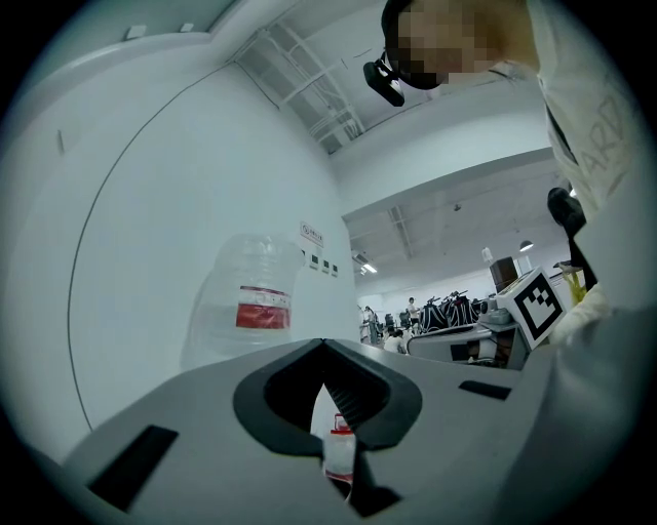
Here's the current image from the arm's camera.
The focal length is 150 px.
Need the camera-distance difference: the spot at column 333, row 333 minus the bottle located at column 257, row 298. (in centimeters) Approximately 67.6 centimeters.
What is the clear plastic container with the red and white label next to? A white wall
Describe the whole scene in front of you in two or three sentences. You are in a bright indoor space with white walls and a high white ceiling, and a clear plastic container with a red and white label stands by the wall on the left. A person in a light top with dark headgear is on the right, near a white block with a black and white square marker. Further back there are other people and dark equipment under ceiling lights.
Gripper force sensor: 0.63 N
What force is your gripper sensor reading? 0.63 N
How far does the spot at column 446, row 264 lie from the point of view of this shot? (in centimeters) The depth is 454.9 centimeters.
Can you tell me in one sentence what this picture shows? A wide-angle view past dark gripper jaws shows a clear plastic container with a red and white label by a white wall, with a person leaning in on the right in a large, bright indoor space.
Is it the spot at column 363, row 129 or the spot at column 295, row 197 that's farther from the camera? It would be the spot at column 363, row 129.
